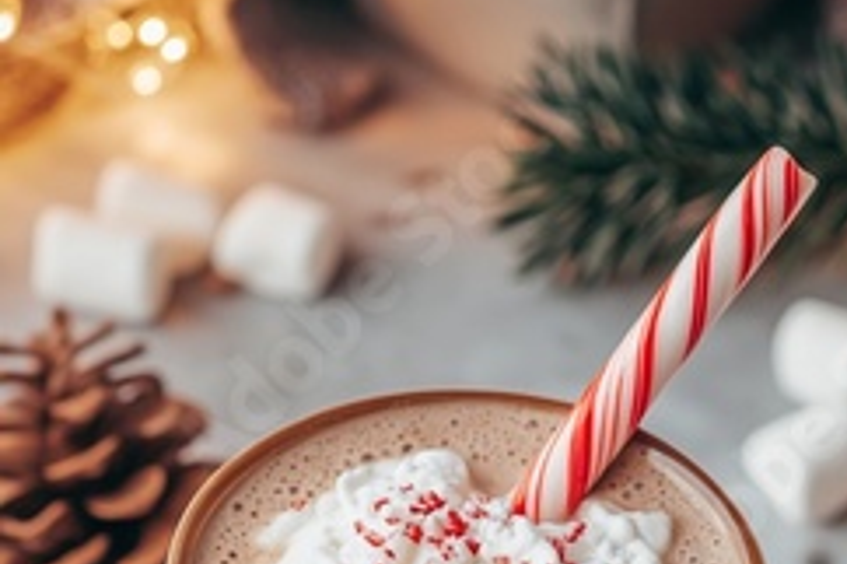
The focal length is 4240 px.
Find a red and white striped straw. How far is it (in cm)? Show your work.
Pixel: (663, 338)
Opposite edges: (530, 516), (796, 162)
Apparent size = √((796 − 530)² + (516 − 162)²) = 443 px
Real size ≈ 6.6 cm
Depth = focal length × real size / apparent size = 4240 × 6.6 / 443 = 63.2 cm
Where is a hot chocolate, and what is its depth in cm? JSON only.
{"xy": [495, 464], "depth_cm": 67.0}
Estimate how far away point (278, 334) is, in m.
0.868
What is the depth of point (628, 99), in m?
0.859
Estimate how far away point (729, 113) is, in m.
0.856
